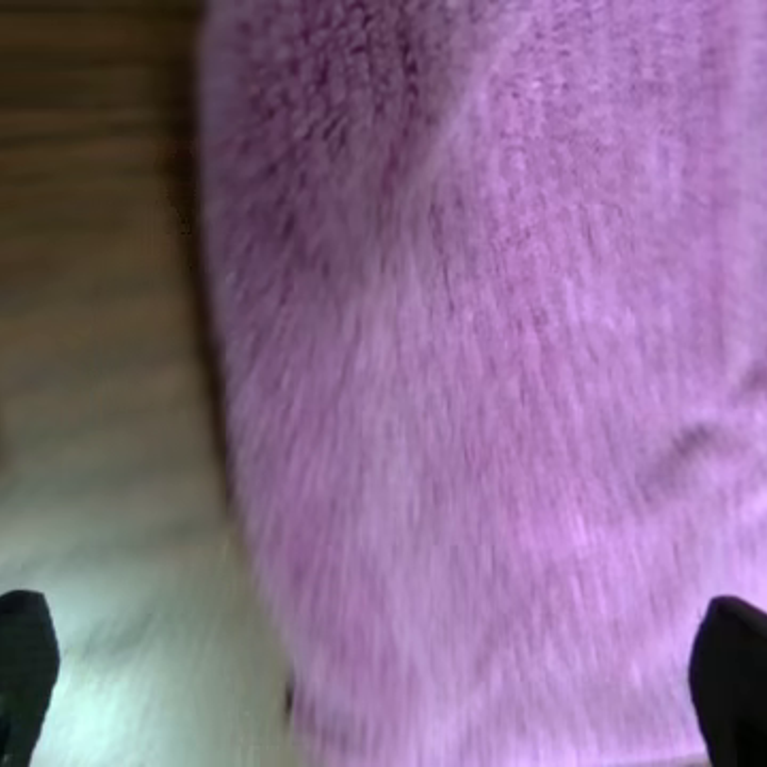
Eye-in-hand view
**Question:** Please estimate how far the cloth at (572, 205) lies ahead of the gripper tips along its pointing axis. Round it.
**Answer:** 10 centimeters

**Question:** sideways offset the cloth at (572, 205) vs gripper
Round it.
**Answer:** Right by 5 centimeters

